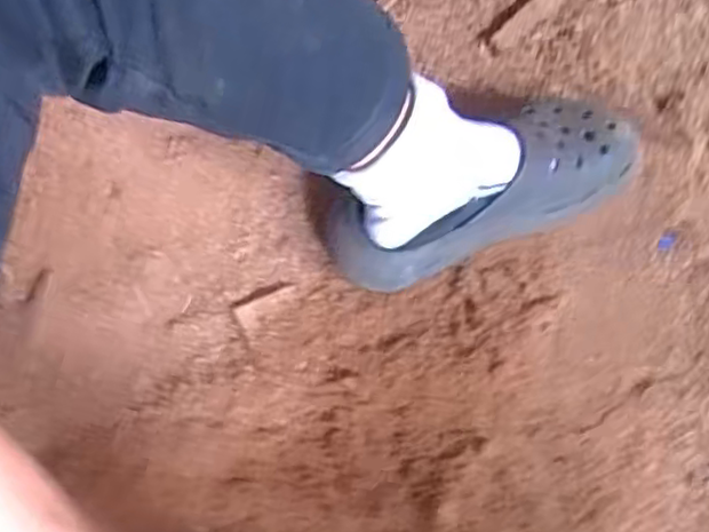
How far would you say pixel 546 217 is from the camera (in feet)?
2.055

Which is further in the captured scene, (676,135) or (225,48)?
(676,135)

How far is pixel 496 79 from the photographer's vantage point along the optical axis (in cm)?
71.3

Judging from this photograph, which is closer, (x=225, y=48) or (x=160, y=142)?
(x=225, y=48)

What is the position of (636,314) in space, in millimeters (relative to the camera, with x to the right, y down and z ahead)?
(228, 39, 631)

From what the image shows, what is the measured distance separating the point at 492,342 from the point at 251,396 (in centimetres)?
19.0

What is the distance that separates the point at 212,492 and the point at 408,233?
0.778 feet

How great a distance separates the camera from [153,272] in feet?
2.086

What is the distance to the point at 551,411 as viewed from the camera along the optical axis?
59.0 cm

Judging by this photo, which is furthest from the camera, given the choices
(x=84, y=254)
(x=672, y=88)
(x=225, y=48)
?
(x=672, y=88)

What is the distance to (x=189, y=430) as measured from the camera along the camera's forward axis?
585mm

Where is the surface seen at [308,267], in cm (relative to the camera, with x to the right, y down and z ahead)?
(-3.8, 0.1, 64.0)

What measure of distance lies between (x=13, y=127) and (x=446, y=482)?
37.7 centimetres

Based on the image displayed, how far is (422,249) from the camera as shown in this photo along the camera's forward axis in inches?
23.21

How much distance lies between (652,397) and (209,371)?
0.343 meters

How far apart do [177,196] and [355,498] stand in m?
0.288

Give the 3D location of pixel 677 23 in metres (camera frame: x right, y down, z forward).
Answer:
(0.299, -0.223, 0.732)

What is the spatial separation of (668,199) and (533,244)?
125mm

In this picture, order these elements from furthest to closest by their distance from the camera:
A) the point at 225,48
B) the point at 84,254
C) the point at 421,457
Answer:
the point at 84,254
the point at 421,457
the point at 225,48

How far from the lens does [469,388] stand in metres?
0.590

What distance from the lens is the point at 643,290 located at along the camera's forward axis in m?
0.642

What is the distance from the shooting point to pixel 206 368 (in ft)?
1.981
